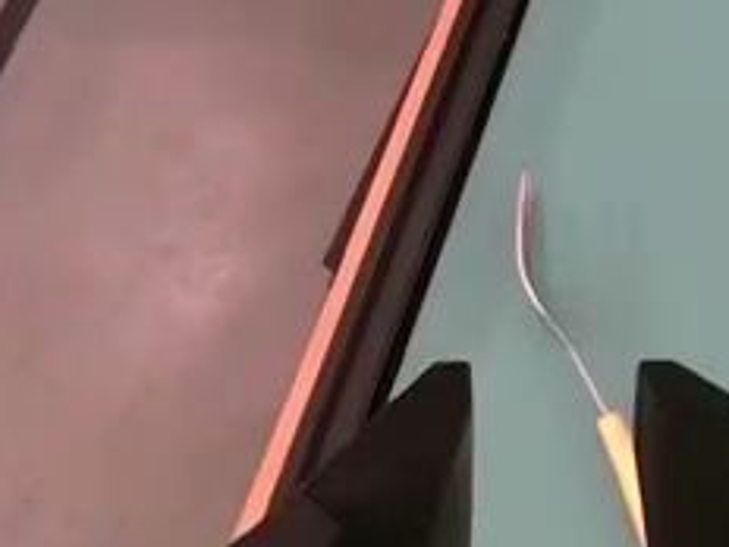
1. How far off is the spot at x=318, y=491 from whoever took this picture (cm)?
7.6 cm
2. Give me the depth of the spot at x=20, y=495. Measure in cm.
141.1 cm
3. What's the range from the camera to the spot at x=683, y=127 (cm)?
34.9 cm
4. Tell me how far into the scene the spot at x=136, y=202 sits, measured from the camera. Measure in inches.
59.8 in
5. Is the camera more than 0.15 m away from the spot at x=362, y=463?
no
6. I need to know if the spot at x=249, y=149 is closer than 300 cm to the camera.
yes
